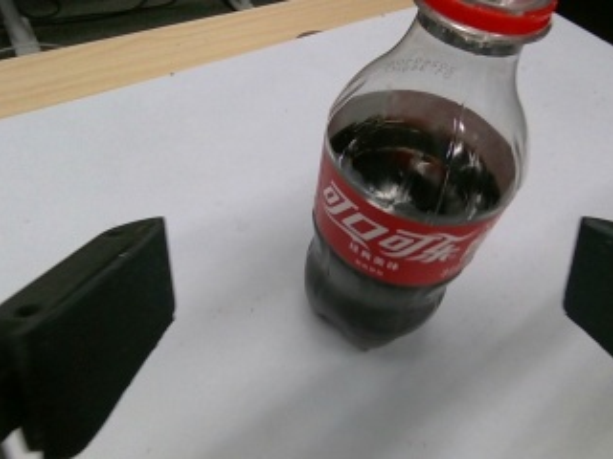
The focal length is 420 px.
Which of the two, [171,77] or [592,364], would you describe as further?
[171,77]

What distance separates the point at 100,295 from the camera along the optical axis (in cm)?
7.1

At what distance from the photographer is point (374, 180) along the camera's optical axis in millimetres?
115

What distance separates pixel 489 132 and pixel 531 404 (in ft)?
0.441

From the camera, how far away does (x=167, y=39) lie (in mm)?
360

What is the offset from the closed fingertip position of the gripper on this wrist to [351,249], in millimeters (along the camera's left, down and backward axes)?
(5, 4, -23)

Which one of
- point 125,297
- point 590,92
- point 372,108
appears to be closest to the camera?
point 125,297

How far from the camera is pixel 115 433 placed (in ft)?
0.539

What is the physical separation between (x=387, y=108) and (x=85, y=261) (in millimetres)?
84

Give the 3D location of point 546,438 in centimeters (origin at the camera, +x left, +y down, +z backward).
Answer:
(-10.3, 9.0, -17.0)

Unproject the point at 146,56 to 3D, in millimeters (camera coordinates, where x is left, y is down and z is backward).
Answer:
(127, -139, -343)

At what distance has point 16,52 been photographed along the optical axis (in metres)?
1.305

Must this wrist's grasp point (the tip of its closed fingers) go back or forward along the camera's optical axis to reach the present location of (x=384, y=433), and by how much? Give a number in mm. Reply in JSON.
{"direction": "forward", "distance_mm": 58}

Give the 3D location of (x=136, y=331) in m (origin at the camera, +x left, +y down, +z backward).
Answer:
(0.032, 0.020, -0.082)

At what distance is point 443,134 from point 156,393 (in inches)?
5.85

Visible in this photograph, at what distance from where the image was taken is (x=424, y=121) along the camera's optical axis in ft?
0.370

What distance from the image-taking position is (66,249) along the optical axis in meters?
0.210

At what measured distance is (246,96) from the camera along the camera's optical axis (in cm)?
29.0

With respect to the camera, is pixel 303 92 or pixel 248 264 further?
pixel 303 92

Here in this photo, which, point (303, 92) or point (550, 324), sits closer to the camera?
point (550, 324)

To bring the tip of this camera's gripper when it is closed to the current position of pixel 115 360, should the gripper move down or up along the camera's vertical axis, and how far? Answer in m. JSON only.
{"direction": "down", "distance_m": 0.021}

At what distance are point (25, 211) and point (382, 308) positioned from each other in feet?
0.614

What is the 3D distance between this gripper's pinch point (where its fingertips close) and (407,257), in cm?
1.8

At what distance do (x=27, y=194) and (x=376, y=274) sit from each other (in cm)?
19.5

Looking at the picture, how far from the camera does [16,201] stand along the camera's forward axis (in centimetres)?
22.5

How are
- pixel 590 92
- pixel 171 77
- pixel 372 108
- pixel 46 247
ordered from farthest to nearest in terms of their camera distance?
pixel 590 92, pixel 171 77, pixel 46 247, pixel 372 108

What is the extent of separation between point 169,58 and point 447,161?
300 mm
